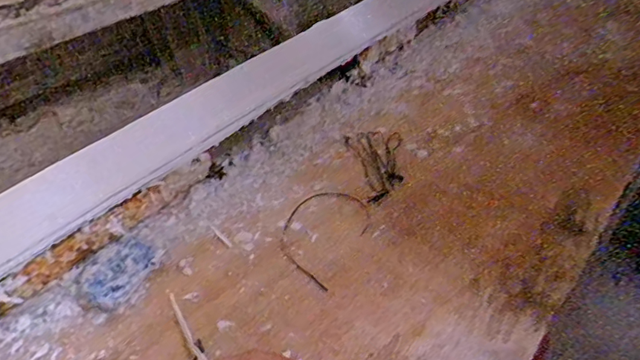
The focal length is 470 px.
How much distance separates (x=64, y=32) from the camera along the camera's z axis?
4.170 ft

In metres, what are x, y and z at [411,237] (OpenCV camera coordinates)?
(0.112, 0.070, 0.579)

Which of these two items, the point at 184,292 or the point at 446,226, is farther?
the point at 446,226

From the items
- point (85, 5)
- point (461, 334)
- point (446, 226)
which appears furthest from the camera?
point (85, 5)

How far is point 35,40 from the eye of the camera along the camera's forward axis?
47.59 inches

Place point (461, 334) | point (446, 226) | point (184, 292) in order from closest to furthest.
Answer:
point (461, 334) → point (184, 292) → point (446, 226)

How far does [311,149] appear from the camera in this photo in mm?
711

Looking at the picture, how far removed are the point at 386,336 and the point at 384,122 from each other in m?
0.370

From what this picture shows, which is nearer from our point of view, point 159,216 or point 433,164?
point 159,216

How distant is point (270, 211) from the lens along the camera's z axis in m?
0.611

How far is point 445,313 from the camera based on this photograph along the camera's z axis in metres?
0.494

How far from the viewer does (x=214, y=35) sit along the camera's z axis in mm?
1302

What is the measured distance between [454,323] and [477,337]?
2.6cm

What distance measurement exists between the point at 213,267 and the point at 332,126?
30.7 cm

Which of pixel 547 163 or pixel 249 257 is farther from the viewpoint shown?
pixel 547 163

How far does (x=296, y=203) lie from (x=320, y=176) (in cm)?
6.3

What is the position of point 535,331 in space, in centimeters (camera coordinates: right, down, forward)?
(20.9, 14.7, 45.9)

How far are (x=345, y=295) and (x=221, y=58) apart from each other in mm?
1058

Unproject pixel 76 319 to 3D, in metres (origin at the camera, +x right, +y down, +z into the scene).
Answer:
(-0.258, 0.148, 0.502)

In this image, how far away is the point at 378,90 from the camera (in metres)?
0.833

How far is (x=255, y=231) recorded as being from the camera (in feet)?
1.929

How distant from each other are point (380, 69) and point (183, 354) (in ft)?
1.997

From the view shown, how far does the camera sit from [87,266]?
534mm
